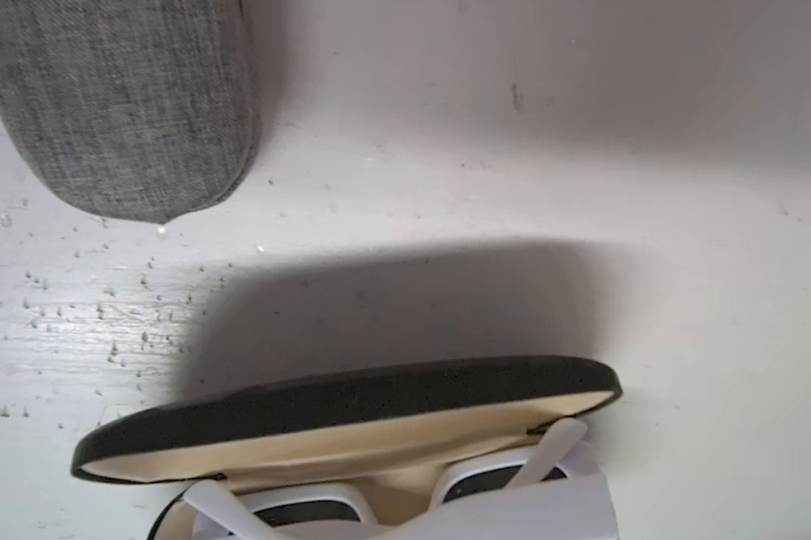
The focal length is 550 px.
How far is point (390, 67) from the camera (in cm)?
16.7
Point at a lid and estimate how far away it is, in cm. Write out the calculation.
Location: (298, 430)
Edges: (72, 465), (618, 381)
Span in the image = √((618 - 72)² + (465 - 381)²) = 552 px
True span ≈ 15.6 cm
Distance from the camera = focal length × true span / span in the image = 550 × 15.6 / 552 = 15.5 cm
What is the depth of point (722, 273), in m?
0.20
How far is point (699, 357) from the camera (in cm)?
21.3
